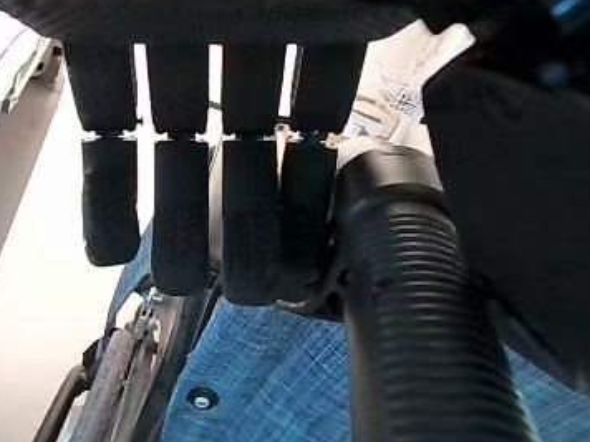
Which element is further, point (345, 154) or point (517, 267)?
point (345, 154)

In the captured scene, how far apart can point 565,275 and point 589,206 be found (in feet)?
0.04

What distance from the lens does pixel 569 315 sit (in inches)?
2.92

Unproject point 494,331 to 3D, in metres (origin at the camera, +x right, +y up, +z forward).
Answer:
(0.032, -0.018, 0.088)

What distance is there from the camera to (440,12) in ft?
0.23

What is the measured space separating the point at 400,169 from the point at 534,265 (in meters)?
0.05

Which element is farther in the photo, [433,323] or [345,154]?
[345,154]

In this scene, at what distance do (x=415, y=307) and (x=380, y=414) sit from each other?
2.0 cm

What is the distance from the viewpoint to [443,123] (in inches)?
3.05

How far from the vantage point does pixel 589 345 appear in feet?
0.24

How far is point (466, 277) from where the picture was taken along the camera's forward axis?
92mm

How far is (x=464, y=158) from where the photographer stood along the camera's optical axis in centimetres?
7.8

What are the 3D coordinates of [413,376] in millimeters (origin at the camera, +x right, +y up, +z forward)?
(18, -24, 80)

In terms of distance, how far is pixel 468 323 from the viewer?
0.283 ft

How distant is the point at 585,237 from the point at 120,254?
0.09 metres

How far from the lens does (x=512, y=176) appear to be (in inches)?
2.86

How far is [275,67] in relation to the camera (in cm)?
10.4

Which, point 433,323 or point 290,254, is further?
point 290,254

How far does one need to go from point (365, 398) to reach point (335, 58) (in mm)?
66

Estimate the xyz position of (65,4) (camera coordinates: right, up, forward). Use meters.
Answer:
(-0.031, 0.030, 0.065)
